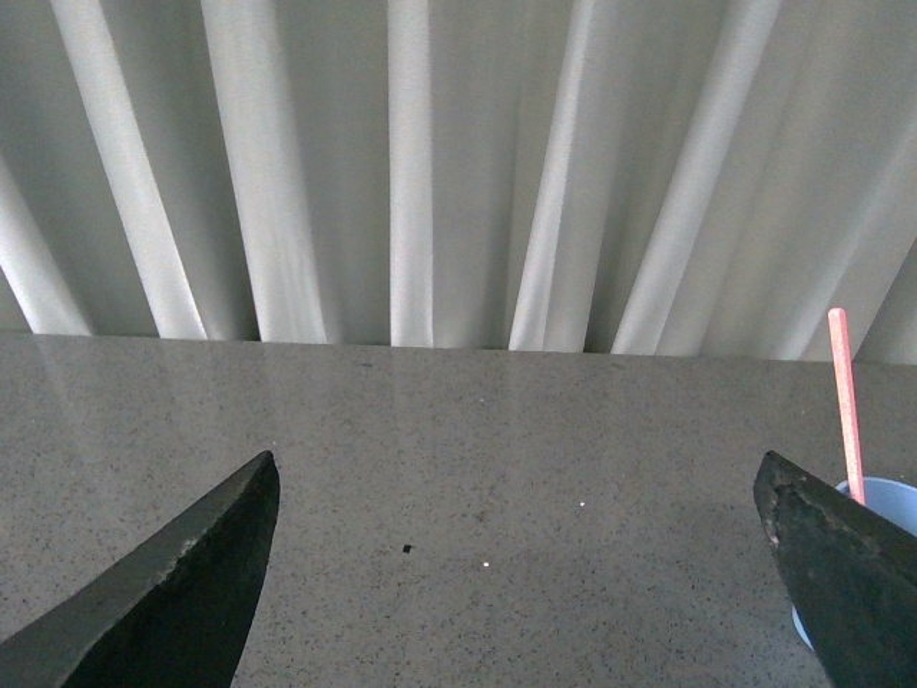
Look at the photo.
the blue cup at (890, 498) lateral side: right
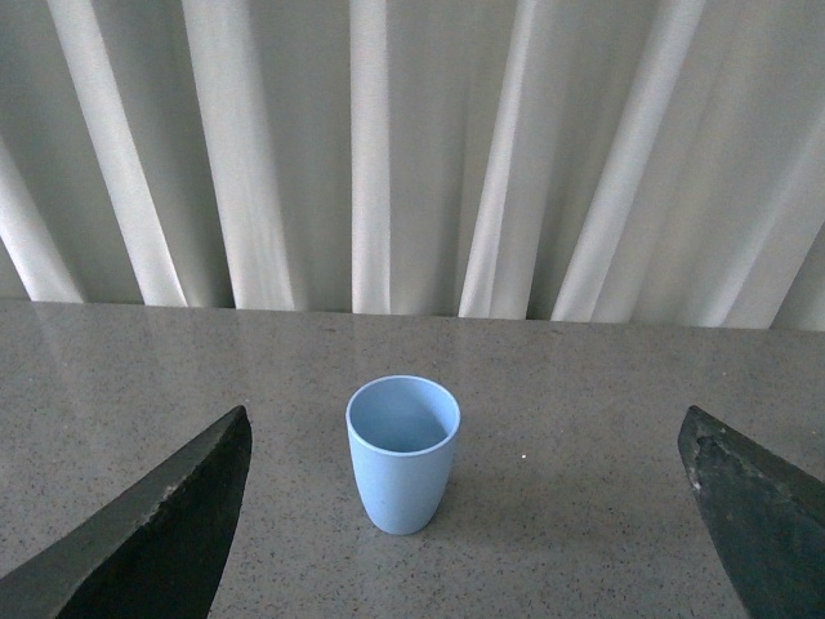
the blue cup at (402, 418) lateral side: left
